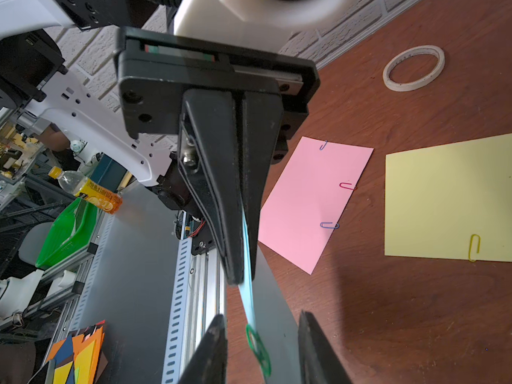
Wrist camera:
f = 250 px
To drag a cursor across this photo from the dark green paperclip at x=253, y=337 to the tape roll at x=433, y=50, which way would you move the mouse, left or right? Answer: Right
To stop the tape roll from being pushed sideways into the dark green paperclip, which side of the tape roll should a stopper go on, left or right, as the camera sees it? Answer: Left
